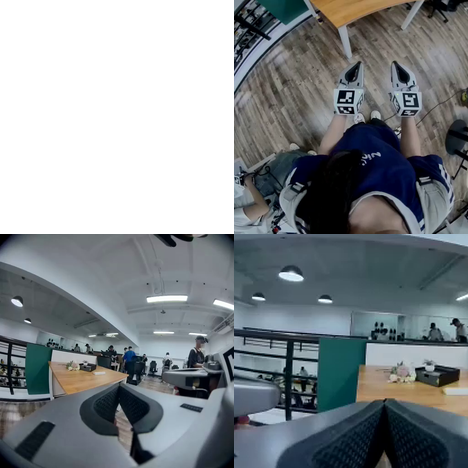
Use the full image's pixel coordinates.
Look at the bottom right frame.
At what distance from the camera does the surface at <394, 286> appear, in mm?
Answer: 5372 mm
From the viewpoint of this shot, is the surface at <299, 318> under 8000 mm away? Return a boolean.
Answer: true
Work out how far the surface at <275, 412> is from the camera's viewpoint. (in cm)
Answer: 184.7 cm
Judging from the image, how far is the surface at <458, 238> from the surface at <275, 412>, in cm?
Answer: 285.4 cm
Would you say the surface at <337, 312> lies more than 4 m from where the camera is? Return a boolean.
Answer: true
